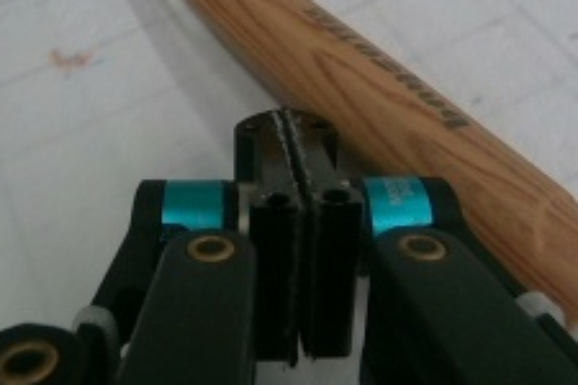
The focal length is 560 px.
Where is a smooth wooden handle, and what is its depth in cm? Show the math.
Location: (319, 68)
Edge pixels: (352, 149), (412, 71)
Size in the image = sqrt((412 - 352)**2 + (149 - 71)**2) = 98 px
True size ~ 1.6 cm
Distance from the camera = focal length * true size / size in the image = 560 * 1.6 / 98 = 9.1 cm
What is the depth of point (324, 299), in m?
0.073
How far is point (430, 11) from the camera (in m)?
0.134
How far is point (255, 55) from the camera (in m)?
0.104
